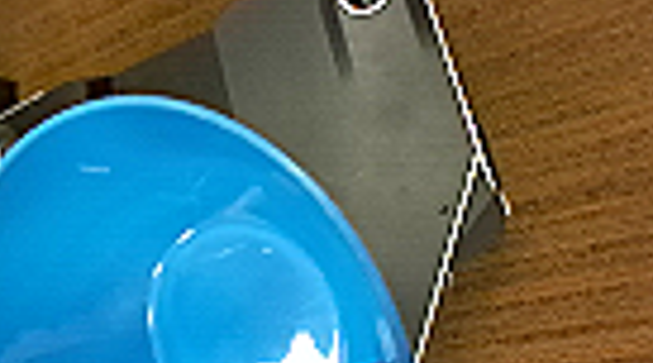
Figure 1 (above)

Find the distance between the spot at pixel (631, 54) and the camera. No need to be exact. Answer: 59 cm
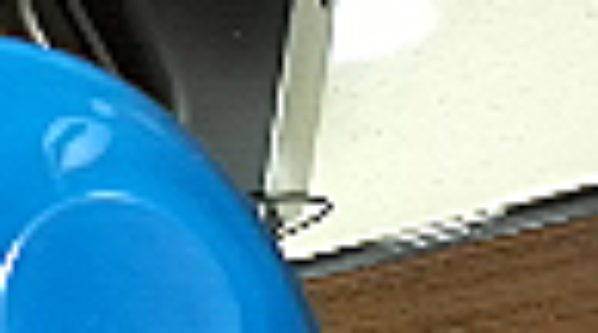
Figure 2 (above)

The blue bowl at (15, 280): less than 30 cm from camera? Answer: yes
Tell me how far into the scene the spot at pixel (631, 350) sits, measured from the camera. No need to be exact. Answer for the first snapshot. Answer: 58 cm
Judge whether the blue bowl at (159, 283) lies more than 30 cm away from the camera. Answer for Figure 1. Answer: no
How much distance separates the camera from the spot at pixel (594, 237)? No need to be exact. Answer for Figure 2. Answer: 78 cm
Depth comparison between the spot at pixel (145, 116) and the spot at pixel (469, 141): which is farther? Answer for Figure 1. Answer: the spot at pixel (469, 141)
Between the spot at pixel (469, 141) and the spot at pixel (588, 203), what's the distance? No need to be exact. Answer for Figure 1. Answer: 32 cm
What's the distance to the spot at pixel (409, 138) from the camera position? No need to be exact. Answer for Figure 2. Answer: 77 cm
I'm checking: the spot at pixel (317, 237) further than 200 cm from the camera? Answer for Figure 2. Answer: no
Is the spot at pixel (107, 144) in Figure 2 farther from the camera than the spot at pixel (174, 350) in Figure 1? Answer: no
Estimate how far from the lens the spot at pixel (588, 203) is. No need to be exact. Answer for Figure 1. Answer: 60 cm
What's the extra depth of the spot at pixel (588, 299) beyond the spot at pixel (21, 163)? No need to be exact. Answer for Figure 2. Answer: 66 cm
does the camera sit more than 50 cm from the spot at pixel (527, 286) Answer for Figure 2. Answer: yes
